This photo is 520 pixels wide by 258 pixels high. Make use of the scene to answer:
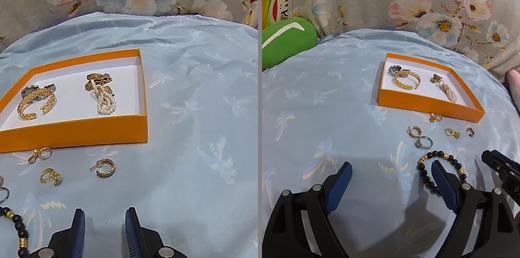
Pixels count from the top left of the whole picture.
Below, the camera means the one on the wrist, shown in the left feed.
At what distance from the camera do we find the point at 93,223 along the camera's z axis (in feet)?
0.418

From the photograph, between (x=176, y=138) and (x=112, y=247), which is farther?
(x=176, y=138)

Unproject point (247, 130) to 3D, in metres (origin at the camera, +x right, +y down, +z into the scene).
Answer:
(0.129, -0.004, 0.191)

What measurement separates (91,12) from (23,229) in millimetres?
584

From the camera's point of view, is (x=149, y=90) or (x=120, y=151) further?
(x=149, y=90)

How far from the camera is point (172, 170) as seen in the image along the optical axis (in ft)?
0.520

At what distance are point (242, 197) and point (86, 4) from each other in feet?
1.941

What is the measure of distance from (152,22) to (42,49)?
299 millimetres

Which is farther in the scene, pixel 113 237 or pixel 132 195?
pixel 132 195

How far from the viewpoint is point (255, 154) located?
0.163 m

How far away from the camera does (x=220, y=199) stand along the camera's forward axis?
0.432 ft

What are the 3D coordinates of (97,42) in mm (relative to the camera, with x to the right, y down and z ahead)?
(-70, -213, 454)

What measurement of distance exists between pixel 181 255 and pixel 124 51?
1.069ft

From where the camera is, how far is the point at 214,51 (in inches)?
14.51

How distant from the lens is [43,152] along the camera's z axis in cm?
19.4

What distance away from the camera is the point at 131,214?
0.104 meters

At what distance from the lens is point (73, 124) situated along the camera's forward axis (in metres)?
0.178
